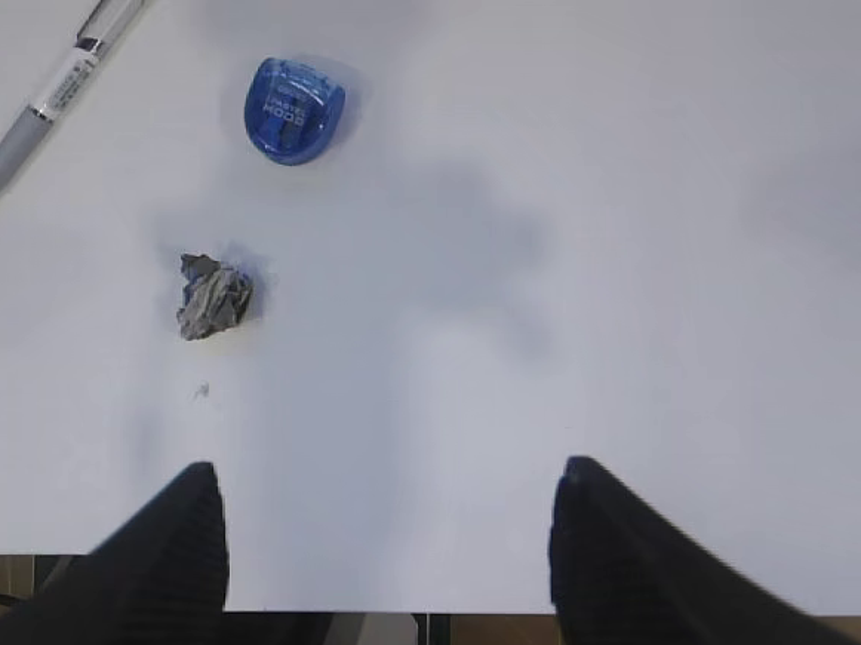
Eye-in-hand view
(1) Estimate the blue pencil sharpener at (292, 104)'s real width, not how big it looks in the image. Measure in cm. Digits only.
Solution: 3.7
